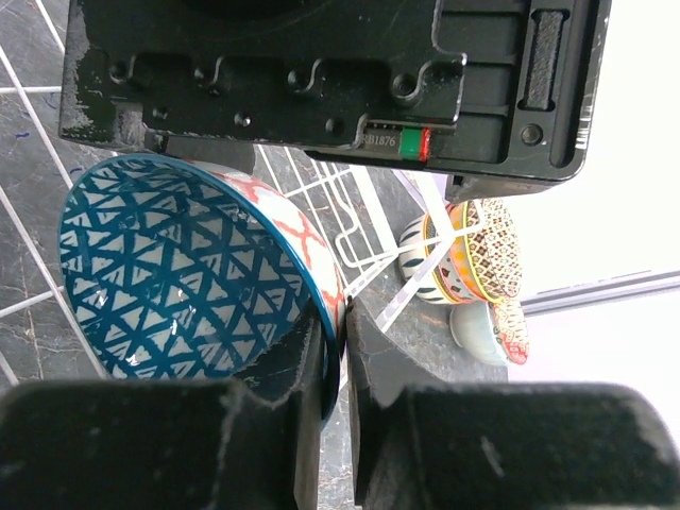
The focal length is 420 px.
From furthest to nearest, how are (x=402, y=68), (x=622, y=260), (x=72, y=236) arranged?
(x=622, y=260)
(x=72, y=236)
(x=402, y=68)

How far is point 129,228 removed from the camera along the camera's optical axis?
0.537ft

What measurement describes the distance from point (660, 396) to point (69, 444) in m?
0.75

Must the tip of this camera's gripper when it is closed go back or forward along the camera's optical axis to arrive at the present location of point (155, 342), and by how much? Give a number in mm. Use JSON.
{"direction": "forward", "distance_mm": 28}

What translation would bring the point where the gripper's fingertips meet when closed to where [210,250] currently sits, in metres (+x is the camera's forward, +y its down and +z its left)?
(0.026, -0.019, 0.053)

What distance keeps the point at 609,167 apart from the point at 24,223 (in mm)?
589

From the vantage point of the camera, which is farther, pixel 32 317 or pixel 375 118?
pixel 32 317

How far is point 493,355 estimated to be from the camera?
51.4cm

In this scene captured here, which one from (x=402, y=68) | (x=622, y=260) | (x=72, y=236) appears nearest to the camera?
(x=402, y=68)

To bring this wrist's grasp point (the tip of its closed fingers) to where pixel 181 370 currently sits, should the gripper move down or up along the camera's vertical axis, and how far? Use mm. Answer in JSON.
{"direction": "down", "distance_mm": 32}

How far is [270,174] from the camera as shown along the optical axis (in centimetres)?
35.8

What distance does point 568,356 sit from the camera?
0.69 meters

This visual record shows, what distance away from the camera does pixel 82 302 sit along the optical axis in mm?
167

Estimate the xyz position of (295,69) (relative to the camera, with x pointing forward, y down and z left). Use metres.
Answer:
(0.083, -0.038, 0.009)

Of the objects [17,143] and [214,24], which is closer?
[214,24]

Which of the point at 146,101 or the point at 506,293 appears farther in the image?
the point at 506,293

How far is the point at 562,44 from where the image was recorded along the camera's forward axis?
8.5cm

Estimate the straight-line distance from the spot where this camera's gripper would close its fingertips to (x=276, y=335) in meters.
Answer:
0.03

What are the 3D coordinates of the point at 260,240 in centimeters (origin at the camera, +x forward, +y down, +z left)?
(16.9, -0.6, 3.2)

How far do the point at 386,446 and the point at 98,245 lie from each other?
16.1cm

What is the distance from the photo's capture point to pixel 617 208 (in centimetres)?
56.8

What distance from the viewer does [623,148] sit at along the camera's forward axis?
48.7 cm

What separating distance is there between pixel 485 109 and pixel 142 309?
155 mm

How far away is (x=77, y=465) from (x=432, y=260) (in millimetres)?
301

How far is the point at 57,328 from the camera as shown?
203mm

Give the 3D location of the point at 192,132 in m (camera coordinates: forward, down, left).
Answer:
(0.094, -0.028, 0.033)

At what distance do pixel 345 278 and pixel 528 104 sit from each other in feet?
1.05
